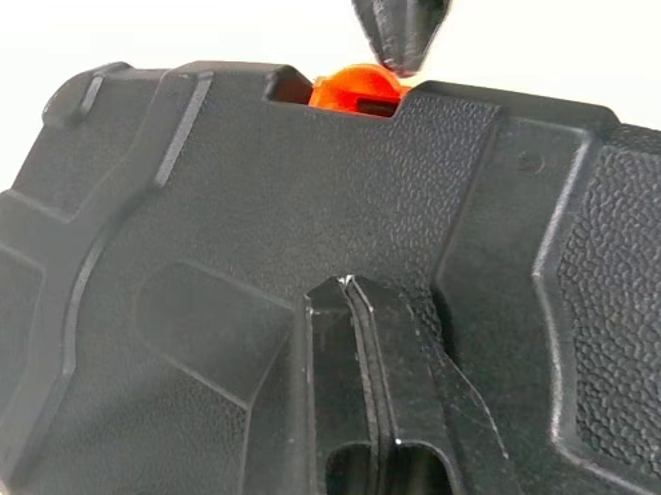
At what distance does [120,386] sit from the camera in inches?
5.40

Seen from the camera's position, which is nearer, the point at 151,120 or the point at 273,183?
the point at 273,183

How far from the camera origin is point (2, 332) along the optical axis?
0.17 meters

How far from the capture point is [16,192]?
19.1 cm

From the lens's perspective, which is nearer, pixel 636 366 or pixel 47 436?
pixel 636 366

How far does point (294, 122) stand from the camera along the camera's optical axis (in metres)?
0.14

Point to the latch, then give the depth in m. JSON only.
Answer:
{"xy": [357, 86], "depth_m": 0.136}

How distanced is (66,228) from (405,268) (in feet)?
0.39

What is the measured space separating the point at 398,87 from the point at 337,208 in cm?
3.7

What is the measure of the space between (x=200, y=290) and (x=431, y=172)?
6.3 cm

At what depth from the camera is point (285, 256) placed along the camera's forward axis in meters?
0.12

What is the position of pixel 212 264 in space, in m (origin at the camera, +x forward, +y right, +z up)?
(0.133, -0.030, -0.004)

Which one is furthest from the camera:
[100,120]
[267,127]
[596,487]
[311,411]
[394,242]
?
[100,120]

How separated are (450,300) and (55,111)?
0.16 m

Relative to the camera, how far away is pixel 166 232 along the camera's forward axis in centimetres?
14.5

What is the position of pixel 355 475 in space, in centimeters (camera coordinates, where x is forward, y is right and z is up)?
(6.0, 0.3, -2.6)

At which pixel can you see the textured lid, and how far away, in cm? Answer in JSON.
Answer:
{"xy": [184, 292], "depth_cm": 13.5}

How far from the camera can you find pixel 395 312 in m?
0.09

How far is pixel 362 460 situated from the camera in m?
0.06
